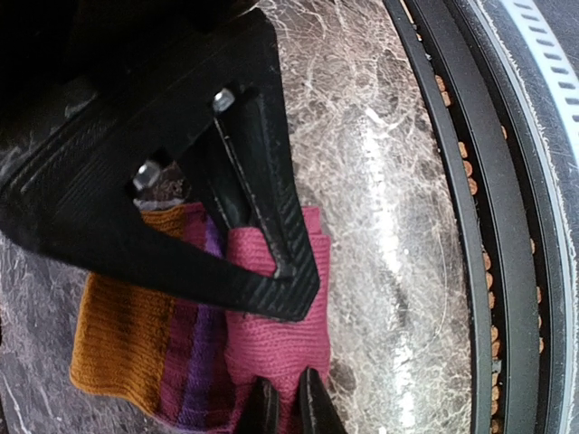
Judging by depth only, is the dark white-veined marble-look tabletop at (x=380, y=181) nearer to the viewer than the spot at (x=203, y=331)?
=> no
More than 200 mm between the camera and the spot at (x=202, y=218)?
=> no
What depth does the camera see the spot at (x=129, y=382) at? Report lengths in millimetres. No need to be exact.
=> Looks like 96 mm.
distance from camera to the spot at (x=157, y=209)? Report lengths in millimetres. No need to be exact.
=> Its depth is about 123 mm.
